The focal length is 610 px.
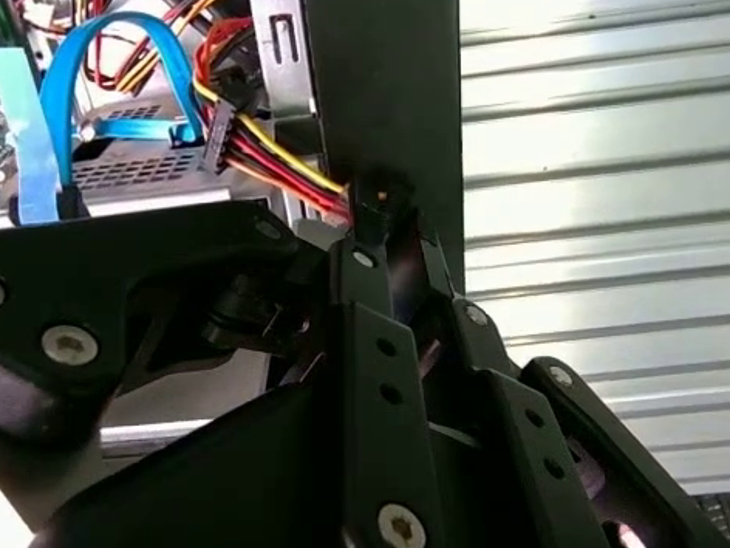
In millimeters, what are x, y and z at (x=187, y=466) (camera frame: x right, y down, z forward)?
(-20, 22, 68)

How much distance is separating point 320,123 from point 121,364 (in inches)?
3.93

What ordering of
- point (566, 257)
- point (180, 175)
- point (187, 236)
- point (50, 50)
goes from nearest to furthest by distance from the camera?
1. point (187, 236)
2. point (180, 175)
3. point (50, 50)
4. point (566, 257)

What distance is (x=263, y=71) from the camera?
154 mm

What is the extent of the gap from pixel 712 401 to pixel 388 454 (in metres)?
0.46

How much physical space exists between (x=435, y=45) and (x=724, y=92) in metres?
0.26

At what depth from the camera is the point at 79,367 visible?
6.9cm

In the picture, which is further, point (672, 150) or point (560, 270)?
point (560, 270)

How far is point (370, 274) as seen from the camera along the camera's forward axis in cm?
12.0

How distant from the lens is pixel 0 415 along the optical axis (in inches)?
2.63

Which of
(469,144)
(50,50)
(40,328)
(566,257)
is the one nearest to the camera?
(40,328)

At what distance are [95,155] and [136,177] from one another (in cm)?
5.1

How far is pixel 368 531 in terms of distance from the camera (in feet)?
0.21

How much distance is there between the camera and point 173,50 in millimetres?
196

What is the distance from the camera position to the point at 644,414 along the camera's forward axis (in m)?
0.46

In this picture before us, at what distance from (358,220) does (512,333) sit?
0.968 ft

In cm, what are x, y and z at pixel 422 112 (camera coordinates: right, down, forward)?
(1.5, -4.1, 15.6)

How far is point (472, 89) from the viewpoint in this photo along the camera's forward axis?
0.33 metres

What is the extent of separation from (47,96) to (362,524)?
119mm

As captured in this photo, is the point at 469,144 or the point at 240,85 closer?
the point at 240,85

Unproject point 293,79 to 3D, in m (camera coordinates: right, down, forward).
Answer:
(-0.018, -0.049, 0.155)

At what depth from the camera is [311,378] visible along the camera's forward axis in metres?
0.10
